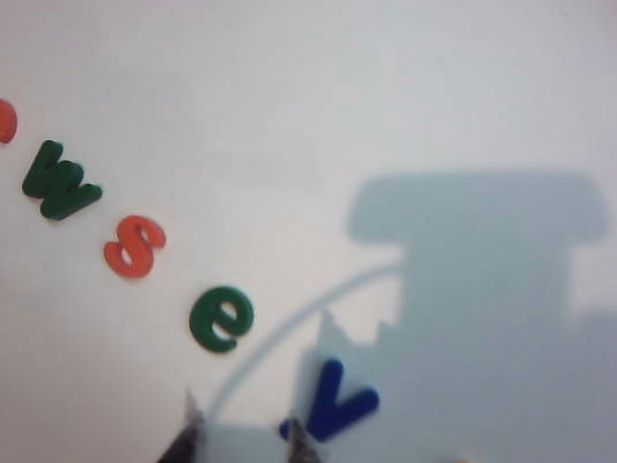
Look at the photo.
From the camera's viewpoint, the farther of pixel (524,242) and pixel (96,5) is pixel (96,5).
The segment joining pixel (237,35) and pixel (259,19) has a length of 0.4 inches.
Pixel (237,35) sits 8.4 inches from the camera.
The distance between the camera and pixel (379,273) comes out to 7.6 inches.
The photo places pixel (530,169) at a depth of 7.4 inches.
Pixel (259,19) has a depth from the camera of 8.4 inches.
